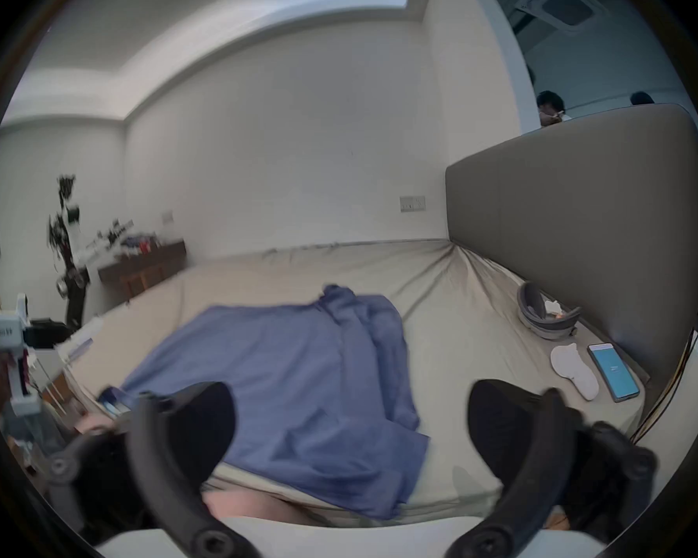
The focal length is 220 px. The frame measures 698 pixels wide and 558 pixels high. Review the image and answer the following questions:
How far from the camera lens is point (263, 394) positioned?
336 mm

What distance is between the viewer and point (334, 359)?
414 mm

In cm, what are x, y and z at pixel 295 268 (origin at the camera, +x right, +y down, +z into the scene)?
(-26.5, -5.4, 108.7)

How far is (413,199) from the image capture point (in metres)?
1.404

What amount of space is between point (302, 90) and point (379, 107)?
583 millimetres

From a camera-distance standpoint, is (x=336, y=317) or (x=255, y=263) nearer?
(x=336, y=317)

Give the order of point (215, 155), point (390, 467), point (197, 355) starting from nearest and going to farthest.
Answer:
point (390, 467), point (197, 355), point (215, 155)

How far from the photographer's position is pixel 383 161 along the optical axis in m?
1.341

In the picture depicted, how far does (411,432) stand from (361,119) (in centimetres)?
163.3

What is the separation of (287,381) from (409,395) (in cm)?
21.2

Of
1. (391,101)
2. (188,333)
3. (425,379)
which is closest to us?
(425,379)

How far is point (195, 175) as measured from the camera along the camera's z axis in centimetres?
147.1

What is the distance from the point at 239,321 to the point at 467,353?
0.595m

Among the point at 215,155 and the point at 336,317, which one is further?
the point at 215,155

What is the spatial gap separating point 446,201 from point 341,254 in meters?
0.817

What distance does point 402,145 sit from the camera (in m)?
1.286

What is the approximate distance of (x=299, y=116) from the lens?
50.29 inches

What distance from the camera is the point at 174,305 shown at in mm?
771

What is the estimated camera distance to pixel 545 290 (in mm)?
483

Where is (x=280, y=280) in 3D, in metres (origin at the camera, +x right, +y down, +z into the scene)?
(-0.291, 0.006, 0.921)

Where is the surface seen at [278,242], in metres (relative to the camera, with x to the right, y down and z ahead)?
(-0.534, -0.273, 1.608)

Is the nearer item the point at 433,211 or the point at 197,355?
the point at 197,355

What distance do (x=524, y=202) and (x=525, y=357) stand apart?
50.0cm
